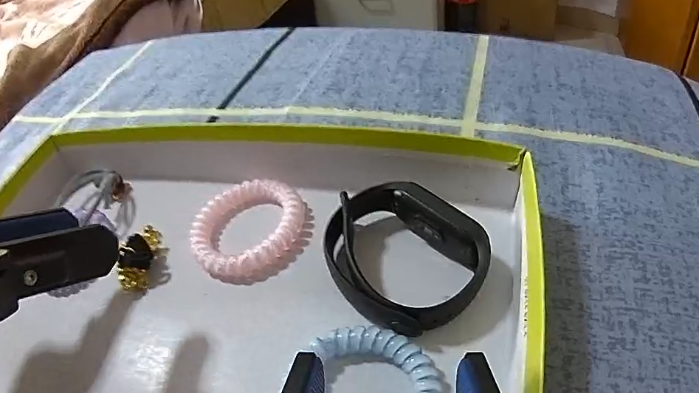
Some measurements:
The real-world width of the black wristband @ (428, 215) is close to 6.2 cm.
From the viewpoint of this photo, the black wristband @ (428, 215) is 17.3 cm away.
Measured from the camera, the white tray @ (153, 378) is 15.1 cm away.
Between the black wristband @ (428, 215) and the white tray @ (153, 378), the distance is 12.3 cm.
